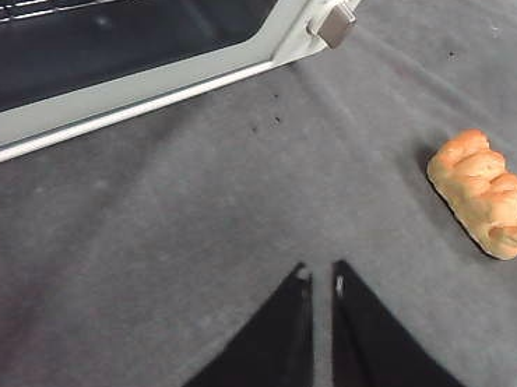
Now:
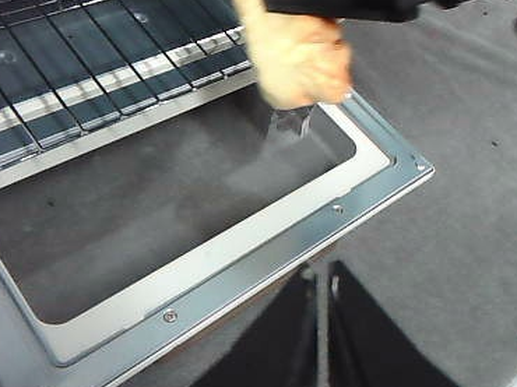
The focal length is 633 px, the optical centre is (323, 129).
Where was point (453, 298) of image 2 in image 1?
hidden
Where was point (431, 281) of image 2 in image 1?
hidden
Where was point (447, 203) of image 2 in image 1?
[411, 264]
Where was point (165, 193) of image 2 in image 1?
[118, 238]
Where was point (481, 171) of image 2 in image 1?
[443, 229]
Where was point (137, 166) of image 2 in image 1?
[87, 202]
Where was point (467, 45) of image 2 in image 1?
[434, 87]
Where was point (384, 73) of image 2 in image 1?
[355, 111]
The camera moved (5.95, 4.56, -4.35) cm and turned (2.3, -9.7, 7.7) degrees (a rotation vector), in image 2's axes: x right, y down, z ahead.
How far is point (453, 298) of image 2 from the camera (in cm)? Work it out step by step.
In image 1: hidden, so can't triangulate
Depth by eye ≈ 42.9 cm
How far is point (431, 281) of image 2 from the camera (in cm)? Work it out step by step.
In image 1: hidden, so can't triangulate
Depth by eye ≈ 43.2 cm
